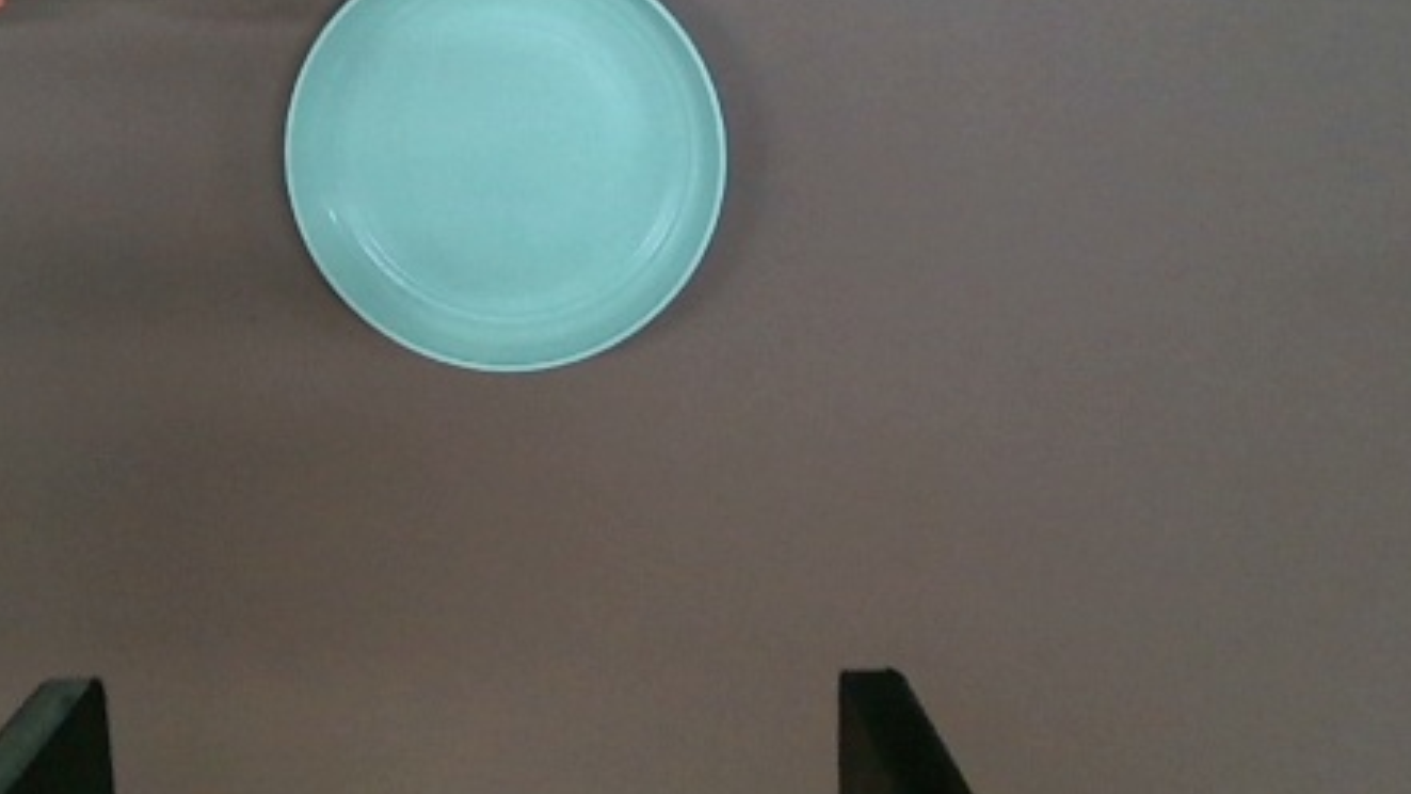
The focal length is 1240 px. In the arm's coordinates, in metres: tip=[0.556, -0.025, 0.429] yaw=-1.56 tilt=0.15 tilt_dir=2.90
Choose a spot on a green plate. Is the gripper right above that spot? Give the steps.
Green plate: pixel (510, 155)
Spot straight below the gripper: (579, 105)
Gap right in the picture ≈ -0.031 m
Gap up in the picture ≈ -0.023 m
Picture right, in the arm's axes = (cos(yaw), sin(yaw)) = (cos(-1.56), sin(-1.56)) = (0.011, -1.000)
Picture up, in the arm's axes = (-sin(yaw), cos(yaw)) = (1.000, 0.011)
Move = gap right · picture right + gap up · picture up = -0.031 · (0.011, -1.000) + (-0.023) · (1.000, 0.011) = (-0.023, 0.031) m
New position = tip + move = (0.556, -0.025) + (-0.023, 0.031) = (0.533, 0.006) m
Length of the move = √((-0.023)² + 0.031²) = 0.039 m
Lined up (within 0.02 m)? 0.039 ≥ 0.02, so no
